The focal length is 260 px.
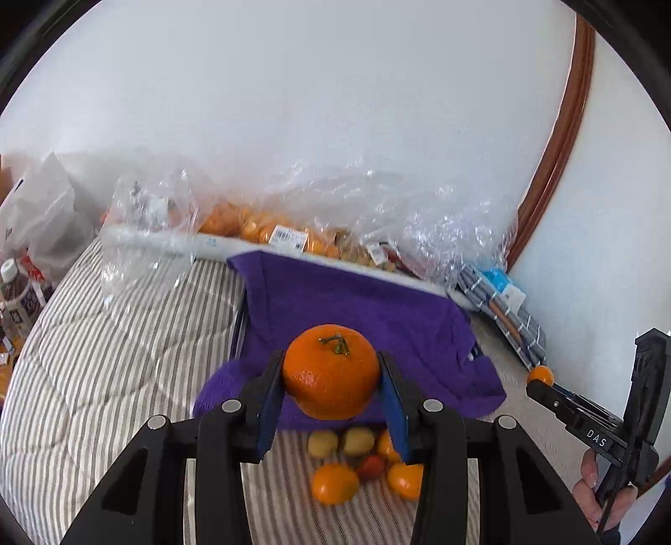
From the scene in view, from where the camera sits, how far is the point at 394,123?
0.403 meters

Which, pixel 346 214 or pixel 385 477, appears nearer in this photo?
pixel 385 477

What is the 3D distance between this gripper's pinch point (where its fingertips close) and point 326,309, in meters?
0.200

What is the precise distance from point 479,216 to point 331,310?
1.029ft

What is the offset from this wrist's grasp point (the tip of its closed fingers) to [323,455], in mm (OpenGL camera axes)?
(-6, -96, -44)

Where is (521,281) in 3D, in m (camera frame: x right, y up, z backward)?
(0.573, 0.028, -0.628)

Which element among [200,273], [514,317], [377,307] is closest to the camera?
[200,273]

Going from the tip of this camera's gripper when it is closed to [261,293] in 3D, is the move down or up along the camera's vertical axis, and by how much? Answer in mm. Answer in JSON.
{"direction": "up", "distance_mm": 31}

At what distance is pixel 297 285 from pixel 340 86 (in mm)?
349

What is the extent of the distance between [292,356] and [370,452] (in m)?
0.150

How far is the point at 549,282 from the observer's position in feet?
1.744

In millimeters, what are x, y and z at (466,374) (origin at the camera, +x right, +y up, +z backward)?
(187, -117, -311)

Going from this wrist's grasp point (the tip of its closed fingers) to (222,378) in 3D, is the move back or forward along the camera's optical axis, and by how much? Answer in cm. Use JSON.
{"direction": "forward", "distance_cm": 4.1}

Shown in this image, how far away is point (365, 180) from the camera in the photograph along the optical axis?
0.451m

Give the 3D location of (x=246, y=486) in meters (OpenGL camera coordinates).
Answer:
(-0.063, -0.146, -0.143)

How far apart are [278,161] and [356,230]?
0.187m

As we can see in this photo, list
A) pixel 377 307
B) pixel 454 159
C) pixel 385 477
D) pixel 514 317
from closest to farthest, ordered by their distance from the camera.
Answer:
1. pixel 385 477
2. pixel 377 307
3. pixel 514 317
4. pixel 454 159

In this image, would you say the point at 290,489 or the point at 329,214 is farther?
the point at 329,214

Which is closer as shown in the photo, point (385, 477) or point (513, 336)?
point (385, 477)

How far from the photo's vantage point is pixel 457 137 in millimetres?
437

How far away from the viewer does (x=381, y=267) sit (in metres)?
0.444

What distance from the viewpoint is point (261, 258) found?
318 mm

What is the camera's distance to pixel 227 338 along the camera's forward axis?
0.248 meters

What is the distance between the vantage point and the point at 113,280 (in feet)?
0.658

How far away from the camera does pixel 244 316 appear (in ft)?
0.833

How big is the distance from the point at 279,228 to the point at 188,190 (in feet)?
0.612

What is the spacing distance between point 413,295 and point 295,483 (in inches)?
12.47
